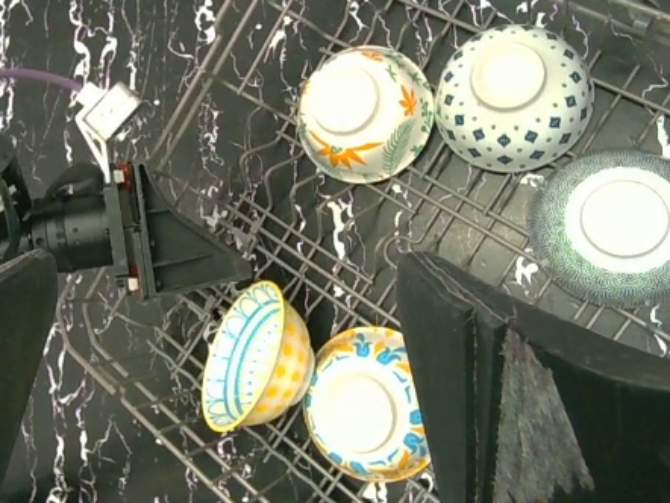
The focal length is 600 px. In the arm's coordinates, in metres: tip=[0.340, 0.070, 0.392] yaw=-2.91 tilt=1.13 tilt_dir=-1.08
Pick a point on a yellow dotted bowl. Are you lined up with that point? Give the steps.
Yellow dotted bowl: pixel (259, 365)
Going straight down, the gripper lands at: (461, 290)
Offset right in the image ≈ -0.141 m
Offset up in the image ≈ -0.057 m
Image right, in the arm's axes = (cos(yaw), sin(yaw)) = (cos(-2.91), sin(-2.91)) = (-0.973, -0.230)
Image up, in the arm's axes = (-sin(yaw), cos(yaw)) = (0.230, -0.973)
Move = offset right × image right + offset up × image up = -0.141 × (-0.973, -0.230) + (-0.057) × (0.230, -0.973) = (0.124, 0.088) m
New position = tip + move = (0.340, 0.070) + (0.124, 0.088) = (0.464, 0.158) m
Distance to move = √(0.124² + 0.088²) = 0.152 m
Lined up (within 0.02 m)? 0.152 ≥ 0.02, so no
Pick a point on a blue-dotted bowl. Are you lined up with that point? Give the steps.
Blue-dotted bowl: pixel (364, 418)
Going straight down, the gripper lands at: (461, 290)
Offset right in the image ≈ -0.065 m
Offset up in the image ≈ -0.094 m
Image right, in the arm's axes = (cos(yaw), sin(yaw)) = (cos(-2.91), sin(-2.91)) = (-0.973, -0.230)
Image up, in the arm's axes = (-sin(yaw), cos(yaw)) = (0.230, -0.973)
Move = offset right × image right + offset up × image up = -0.065 × (-0.973, -0.230) + (-0.094) × (0.230, -0.973) = (0.042, 0.106) m
New position = tip + move = (0.340, 0.070) + (0.042, 0.106) = (0.382, 0.176) m
Distance to move = √(0.042² + 0.106²) = 0.114 m
Lined up (within 0.02 m)? 0.114 ≥ 0.02, so no
